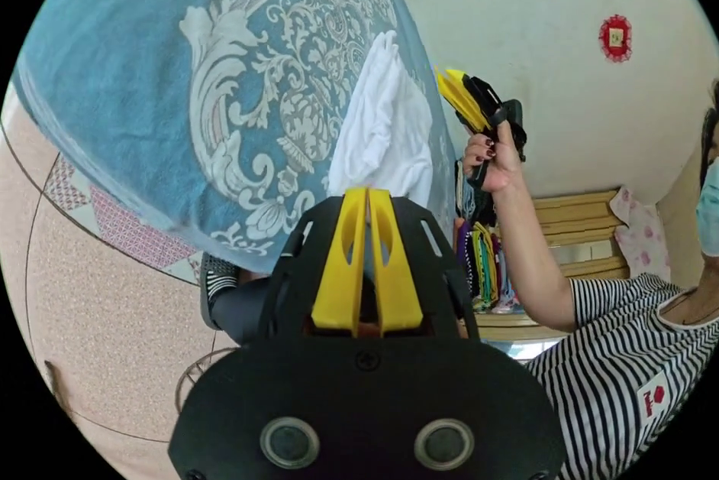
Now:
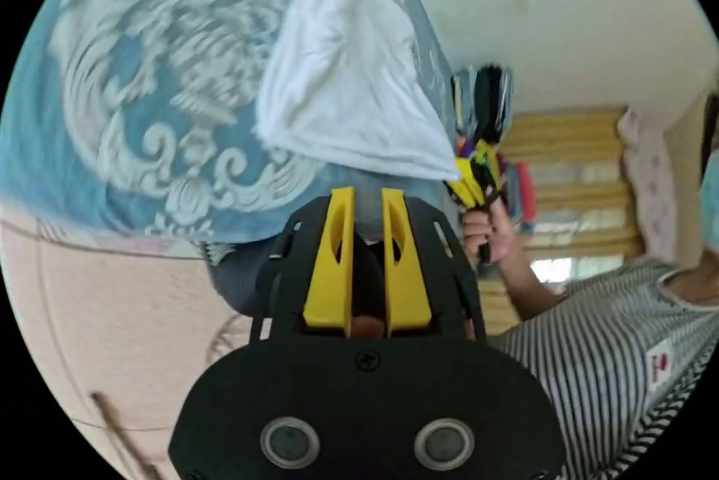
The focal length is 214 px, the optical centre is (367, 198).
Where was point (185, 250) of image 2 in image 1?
[185, 272]
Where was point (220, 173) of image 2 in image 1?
[297, 206]
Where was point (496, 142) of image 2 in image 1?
[491, 225]
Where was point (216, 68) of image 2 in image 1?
[306, 126]
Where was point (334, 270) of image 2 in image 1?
moved
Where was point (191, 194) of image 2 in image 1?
[272, 216]
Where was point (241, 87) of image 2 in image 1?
[319, 146]
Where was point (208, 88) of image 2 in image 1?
[300, 140]
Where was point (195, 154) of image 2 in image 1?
[285, 186]
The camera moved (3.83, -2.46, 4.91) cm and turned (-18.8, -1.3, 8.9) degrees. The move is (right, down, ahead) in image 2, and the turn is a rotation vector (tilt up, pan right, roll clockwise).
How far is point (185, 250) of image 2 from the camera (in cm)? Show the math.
In image 1: (185, 272)
Lens distortion: too large to triangulate
Estimated depth ≈ 47.6 cm
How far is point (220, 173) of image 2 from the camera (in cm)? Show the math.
In image 1: (297, 206)
Lens distortion: too large to triangulate
Estimated depth ≈ 11.9 cm
